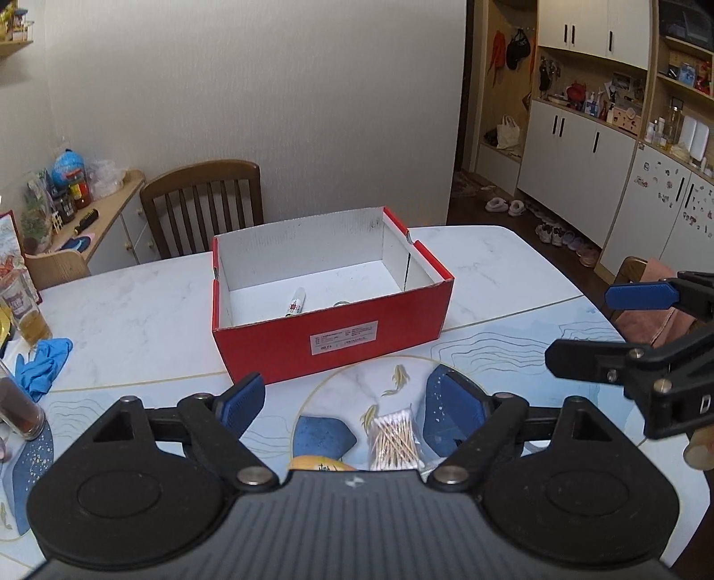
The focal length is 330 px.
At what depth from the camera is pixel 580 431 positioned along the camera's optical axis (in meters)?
0.076

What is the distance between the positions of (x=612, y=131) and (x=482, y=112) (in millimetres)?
1500

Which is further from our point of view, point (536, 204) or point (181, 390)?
point (536, 204)

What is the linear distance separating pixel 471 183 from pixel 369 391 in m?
2.983

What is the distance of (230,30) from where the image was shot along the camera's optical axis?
0.795 metres

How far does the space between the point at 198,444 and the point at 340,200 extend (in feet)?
4.466

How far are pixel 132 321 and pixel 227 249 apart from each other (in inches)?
8.45

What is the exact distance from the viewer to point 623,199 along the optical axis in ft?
5.019

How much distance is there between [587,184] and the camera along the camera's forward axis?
180.0 cm

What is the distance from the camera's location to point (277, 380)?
402 millimetres

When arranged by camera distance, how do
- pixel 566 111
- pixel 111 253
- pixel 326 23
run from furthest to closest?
pixel 566 111
pixel 326 23
pixel 111 253

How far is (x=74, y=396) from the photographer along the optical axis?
35.1cm

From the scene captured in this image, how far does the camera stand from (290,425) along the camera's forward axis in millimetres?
357

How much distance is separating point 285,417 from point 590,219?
7.838 ft

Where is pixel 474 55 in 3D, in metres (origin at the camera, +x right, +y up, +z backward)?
(1.152, 2.292, -2.400)

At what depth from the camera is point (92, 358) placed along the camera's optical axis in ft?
1.345

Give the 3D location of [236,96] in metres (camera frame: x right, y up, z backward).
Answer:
(-0.411, 0.706, -0.965)

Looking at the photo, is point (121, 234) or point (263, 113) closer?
point (121, 234)

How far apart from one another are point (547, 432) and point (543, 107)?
9.159 feet

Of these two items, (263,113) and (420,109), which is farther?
(420,109)

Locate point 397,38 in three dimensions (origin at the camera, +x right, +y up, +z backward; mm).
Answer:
(166, 972, -968)

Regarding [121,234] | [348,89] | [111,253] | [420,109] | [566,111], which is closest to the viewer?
[111,253]

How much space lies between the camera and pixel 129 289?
54.2cm
